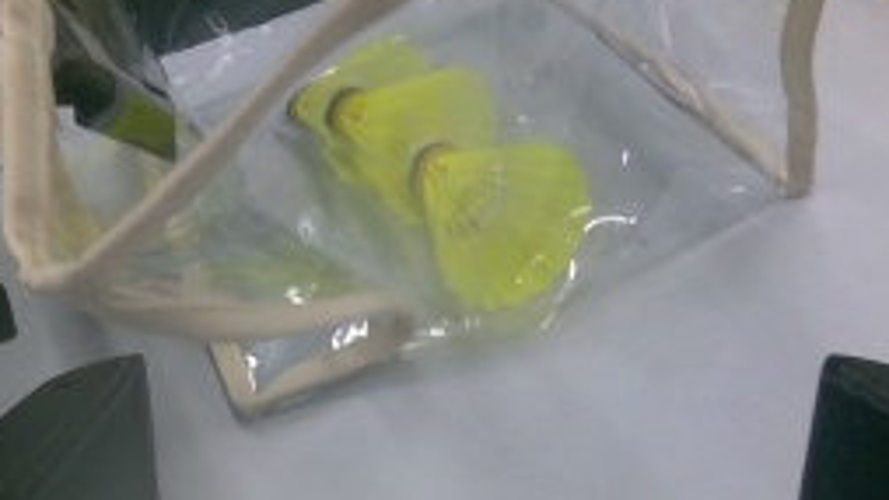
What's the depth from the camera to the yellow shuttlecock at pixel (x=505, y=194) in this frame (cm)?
Around 28.7 cm.
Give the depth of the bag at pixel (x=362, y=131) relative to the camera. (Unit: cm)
The depth is 31.4 cm.
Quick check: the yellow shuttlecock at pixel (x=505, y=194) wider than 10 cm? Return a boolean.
false
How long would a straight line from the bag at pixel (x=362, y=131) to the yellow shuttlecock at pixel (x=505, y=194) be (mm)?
approx 69 mm
